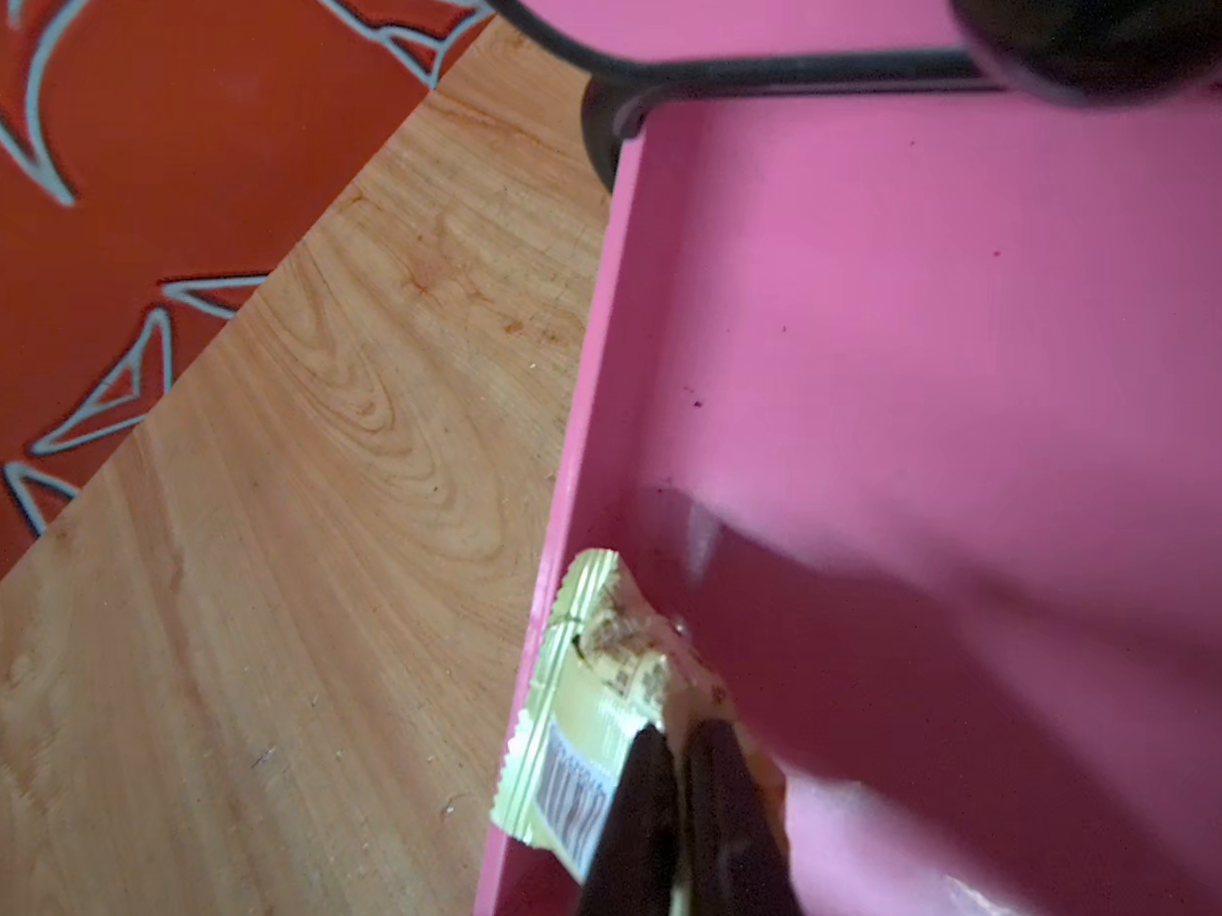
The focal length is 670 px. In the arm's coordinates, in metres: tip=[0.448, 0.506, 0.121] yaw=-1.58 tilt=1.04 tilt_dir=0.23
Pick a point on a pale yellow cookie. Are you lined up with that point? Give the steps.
Pale yellow cookie: pixel (572, 728)
Spot straight below the gripper: (687, 763)
Gap right in the picture ~ -0.021 m
Gap up in the picture ~ 0.005 m
Picture right, in the arm's axes = (cos(yaw), sin(yaw)) = (cos(-1.58), sin(-1.58)) = (-0.009, -1.000)
Picture up, in the arm's axes = (-sin(yaw), cos(yaw)) = (1.000, -0.009)
Move = gap right * picture right + gap up * picture up = -0.021 * (-0.009, -1.000) + 0.005 * (1.000, -0.009) = (0.005, 0.021) m
Goal = tip + move = (0.448, 0.506) + (0.005, 0.021) = (0.453, 0.527) m
Distance to move = sqrt(0.005**2 + 0.021**2) = 0.022 m
Lined up (within 0.02 m)? 0.022 >= 0.02, so no
